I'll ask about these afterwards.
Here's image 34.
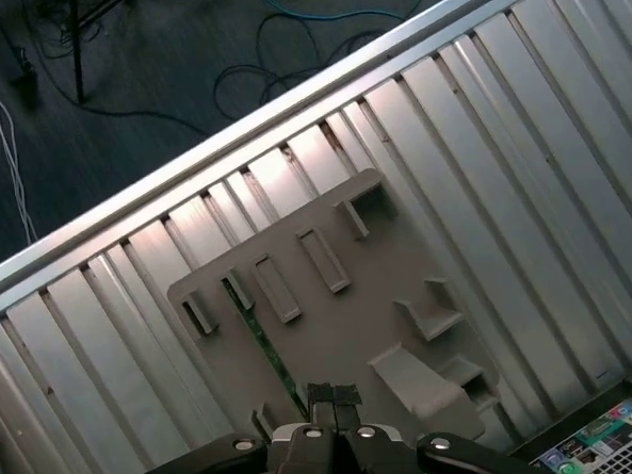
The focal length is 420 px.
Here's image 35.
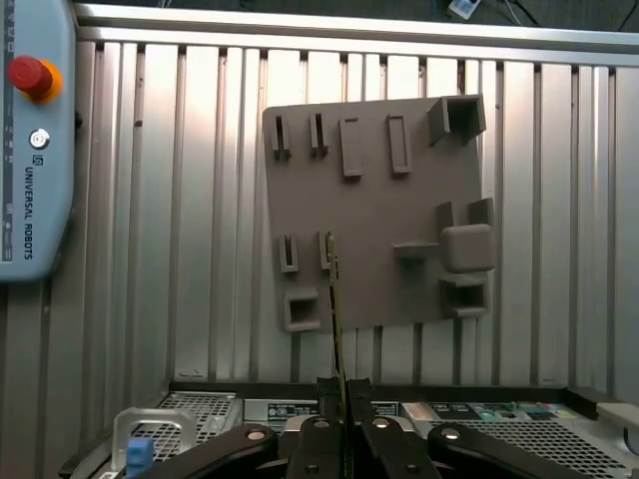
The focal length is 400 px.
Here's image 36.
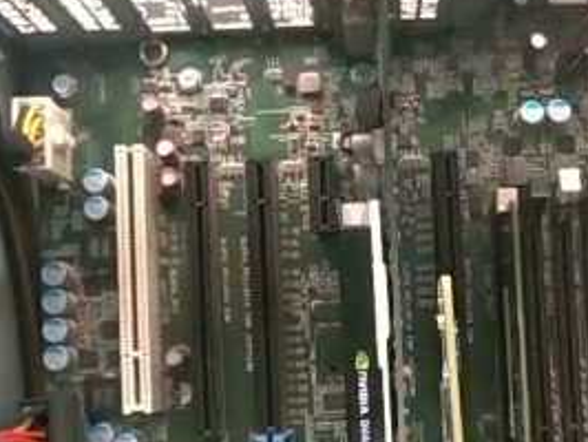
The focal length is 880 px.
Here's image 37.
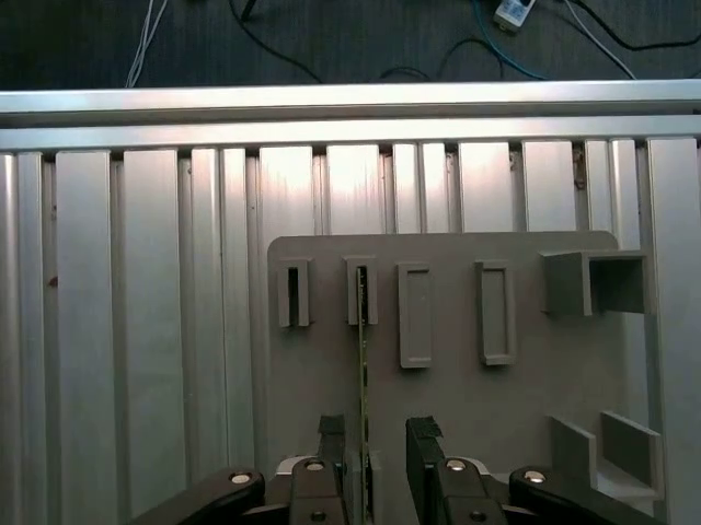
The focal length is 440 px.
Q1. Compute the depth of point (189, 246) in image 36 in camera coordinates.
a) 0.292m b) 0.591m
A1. a

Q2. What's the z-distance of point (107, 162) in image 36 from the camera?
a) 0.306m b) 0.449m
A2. a

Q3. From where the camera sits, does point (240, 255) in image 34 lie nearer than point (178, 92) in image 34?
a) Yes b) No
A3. a

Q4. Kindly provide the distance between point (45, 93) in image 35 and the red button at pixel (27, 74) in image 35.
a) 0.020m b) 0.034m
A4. a

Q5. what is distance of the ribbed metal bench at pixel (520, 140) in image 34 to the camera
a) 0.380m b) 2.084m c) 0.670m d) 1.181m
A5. a

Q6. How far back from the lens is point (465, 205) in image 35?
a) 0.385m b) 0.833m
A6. a

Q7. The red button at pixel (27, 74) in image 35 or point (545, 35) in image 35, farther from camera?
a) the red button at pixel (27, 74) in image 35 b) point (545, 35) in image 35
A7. b

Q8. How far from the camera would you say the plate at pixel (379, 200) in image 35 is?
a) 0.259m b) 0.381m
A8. b

